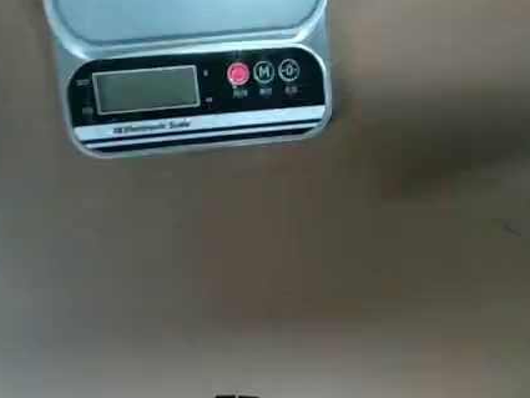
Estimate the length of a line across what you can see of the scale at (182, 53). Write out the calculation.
Physical size: about 14.8 cm
Edge pixels: (56, 59), (326, 49)
Size in the image = sqrt((326 - 56)^2 + (59 - 49)^2) = 270 px
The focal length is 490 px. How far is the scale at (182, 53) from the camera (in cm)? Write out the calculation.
Depth = focal length * physical size / size in the image = 490 * 14.8 / 270 = 26.9 cm
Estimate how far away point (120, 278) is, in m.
0.297
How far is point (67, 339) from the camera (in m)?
0.298
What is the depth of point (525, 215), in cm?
33.6
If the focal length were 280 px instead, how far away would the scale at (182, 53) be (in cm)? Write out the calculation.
Depth = focal length * physical size / size in the image = 280 * 14.8 / 270 = 15.3 cm
